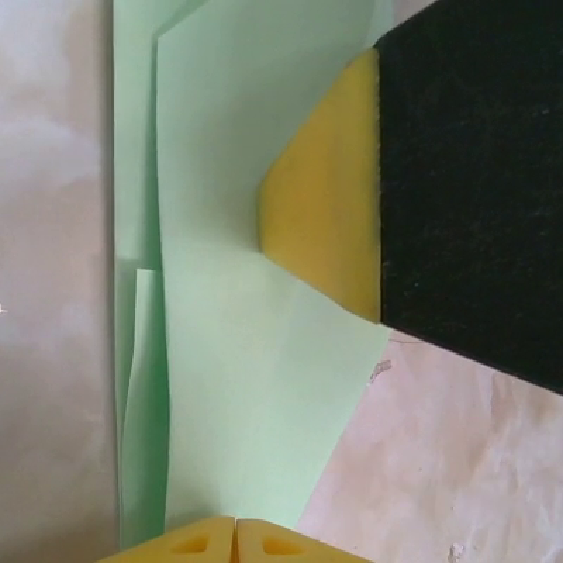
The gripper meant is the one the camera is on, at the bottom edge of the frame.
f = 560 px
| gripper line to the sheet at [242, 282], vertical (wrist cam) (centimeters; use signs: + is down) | -3.3 |
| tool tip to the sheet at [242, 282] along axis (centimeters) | 3.8 |
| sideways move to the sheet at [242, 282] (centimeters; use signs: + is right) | +0.1 |
